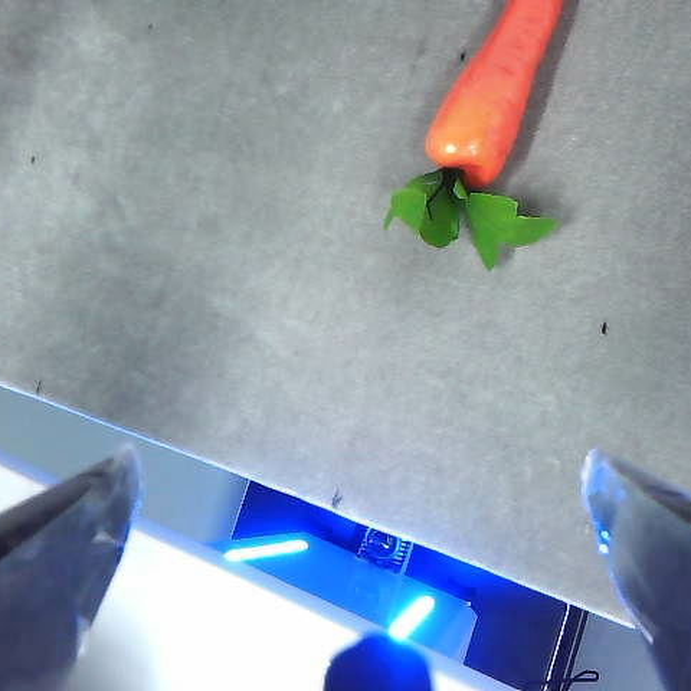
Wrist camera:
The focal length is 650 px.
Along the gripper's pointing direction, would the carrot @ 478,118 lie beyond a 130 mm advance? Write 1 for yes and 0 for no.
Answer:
1
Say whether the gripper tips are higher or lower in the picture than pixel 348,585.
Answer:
higher
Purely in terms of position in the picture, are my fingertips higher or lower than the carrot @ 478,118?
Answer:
lower
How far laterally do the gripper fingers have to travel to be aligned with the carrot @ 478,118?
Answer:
right 5 cm
